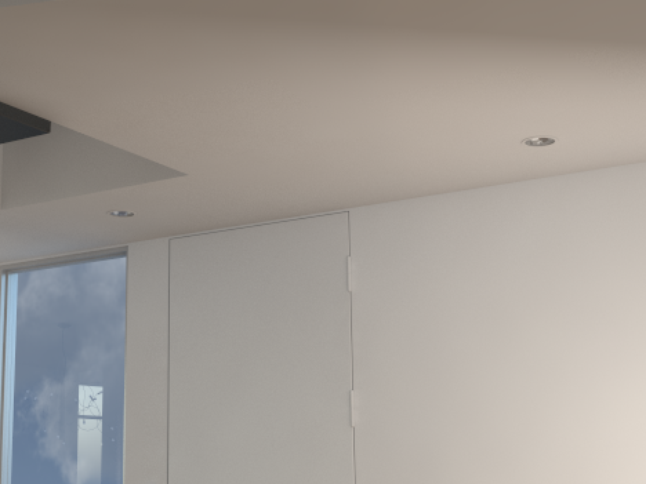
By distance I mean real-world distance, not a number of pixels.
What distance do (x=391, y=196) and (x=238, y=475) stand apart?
1.29m

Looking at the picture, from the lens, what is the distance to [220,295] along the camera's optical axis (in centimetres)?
514

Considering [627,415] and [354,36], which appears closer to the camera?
[354,36]

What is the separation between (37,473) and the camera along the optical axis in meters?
5.54

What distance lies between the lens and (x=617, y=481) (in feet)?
13.7

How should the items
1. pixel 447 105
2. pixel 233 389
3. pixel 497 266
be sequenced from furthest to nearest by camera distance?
1. pixel 233 389
2. pixel 497 266
3. pixel 447 105

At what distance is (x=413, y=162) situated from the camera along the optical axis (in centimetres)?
428

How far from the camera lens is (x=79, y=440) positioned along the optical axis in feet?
17.9

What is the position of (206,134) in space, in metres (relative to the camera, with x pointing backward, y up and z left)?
(-3.93, 0.35, 0.37)

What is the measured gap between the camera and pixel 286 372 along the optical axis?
4.90 meters

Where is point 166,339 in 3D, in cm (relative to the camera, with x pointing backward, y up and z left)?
(-524, -42, 67)

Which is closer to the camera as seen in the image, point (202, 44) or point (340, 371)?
point (202, 44)

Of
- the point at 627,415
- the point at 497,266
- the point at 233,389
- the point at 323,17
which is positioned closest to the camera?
the point at 323,17

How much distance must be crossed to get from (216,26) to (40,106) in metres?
0.81

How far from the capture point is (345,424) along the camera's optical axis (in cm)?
473

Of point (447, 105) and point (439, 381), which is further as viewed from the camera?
point (439, 381)

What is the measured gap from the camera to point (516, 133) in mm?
3982

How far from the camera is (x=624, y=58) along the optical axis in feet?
11.0

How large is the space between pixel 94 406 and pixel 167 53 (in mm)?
2606

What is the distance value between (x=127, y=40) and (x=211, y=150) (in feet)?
3.24

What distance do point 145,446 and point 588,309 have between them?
200 centimetres

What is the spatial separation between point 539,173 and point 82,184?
1.71 meters

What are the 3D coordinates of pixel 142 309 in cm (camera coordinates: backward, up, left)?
(-533, -30, 79)
